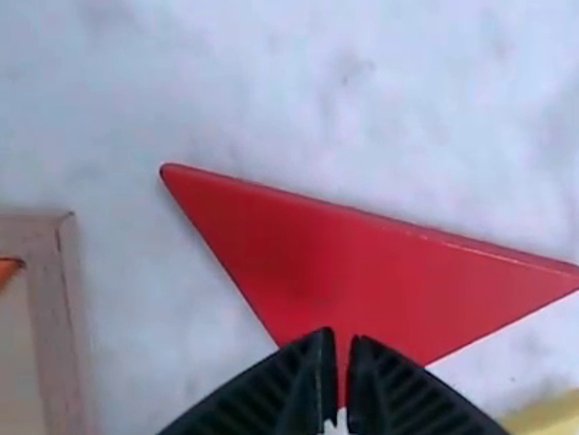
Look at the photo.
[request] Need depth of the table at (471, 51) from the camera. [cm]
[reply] 12.9 cm from the camera.
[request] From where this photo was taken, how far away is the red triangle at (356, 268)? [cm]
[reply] 13.9 cm.
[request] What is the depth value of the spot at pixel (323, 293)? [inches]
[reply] Its depth is about 5.6 in.
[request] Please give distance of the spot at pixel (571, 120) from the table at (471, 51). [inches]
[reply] approx 1.0 in
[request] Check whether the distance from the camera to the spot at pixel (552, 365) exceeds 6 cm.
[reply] Yes.
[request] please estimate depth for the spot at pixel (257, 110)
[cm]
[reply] Approximately 14.1 cm.
